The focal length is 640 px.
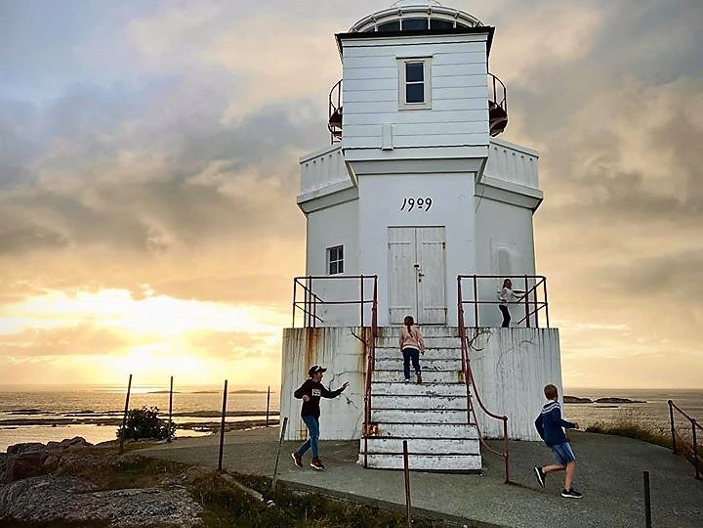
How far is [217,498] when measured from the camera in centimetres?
826

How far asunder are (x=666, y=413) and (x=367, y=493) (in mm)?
54994

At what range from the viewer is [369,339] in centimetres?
1314

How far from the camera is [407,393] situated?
37.0 feet

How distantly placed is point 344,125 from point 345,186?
2.30m

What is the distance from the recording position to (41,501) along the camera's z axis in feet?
28.1

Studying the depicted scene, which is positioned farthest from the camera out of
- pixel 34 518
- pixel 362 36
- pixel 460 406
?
pixel 362 36

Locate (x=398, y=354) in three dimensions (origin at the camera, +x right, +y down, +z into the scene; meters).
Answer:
(0.93, 1.78, 12.62)

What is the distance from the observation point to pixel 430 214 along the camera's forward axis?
14.9 metres

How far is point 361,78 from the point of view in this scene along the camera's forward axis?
15.5m

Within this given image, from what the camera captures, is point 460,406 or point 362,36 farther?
point 362,36

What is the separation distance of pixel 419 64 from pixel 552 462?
972 centimetres

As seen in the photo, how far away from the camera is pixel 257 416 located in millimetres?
54875

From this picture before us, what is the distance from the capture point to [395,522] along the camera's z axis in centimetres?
731

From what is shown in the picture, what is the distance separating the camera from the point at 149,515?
7676 millimetres

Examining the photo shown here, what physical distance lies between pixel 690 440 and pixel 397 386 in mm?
7764

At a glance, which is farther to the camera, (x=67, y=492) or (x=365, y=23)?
(x=365, y=23)

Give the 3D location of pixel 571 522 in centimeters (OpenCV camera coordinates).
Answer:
(245, 288, 714)

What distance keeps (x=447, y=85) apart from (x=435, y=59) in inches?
30.8

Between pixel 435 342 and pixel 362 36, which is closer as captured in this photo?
pixel 435 342

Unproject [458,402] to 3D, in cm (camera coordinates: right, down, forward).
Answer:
(183, 237, 1099)

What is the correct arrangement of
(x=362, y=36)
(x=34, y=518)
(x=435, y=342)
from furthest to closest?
1. (x=362, y=36)
2. (x=435, y=342)
3. (x=34, y=518)

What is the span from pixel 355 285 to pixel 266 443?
478 cm
